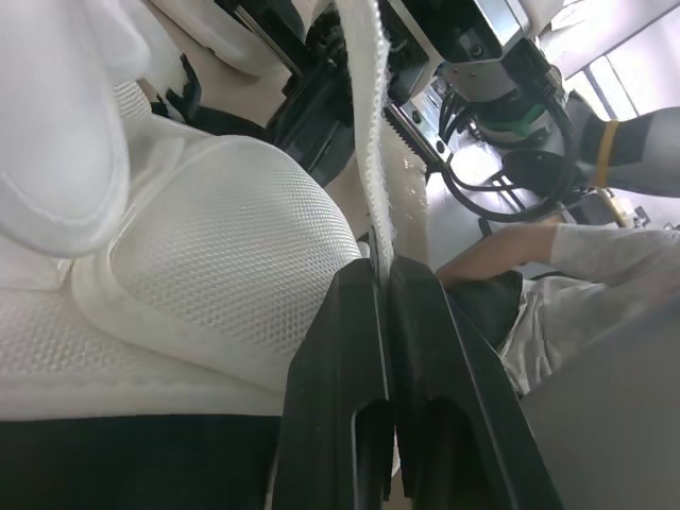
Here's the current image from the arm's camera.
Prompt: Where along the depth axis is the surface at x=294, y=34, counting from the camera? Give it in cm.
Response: 18.2 cm

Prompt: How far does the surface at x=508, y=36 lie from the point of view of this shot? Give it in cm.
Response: 14.4 cm

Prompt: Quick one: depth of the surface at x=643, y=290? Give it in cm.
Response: 81.8 cm

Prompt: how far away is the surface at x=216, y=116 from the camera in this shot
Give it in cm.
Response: 17.2 cm

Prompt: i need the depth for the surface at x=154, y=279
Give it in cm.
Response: 8.2 cm

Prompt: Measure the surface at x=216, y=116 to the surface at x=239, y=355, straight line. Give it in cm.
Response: 12.3 cm

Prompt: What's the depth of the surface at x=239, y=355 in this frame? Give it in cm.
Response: 8.0 cm

